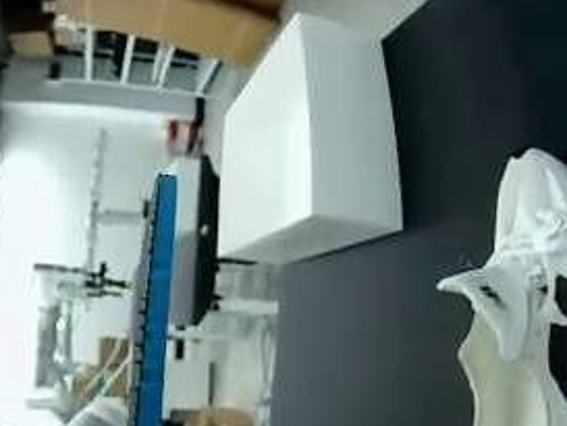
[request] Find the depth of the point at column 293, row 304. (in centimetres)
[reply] 83.0
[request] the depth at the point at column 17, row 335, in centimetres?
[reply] 376.3
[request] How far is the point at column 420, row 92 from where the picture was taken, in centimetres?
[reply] 56.3
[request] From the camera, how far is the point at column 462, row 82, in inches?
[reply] 19.3
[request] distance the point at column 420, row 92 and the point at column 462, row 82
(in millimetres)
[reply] 79
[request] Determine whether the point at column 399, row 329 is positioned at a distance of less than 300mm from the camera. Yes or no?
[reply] no
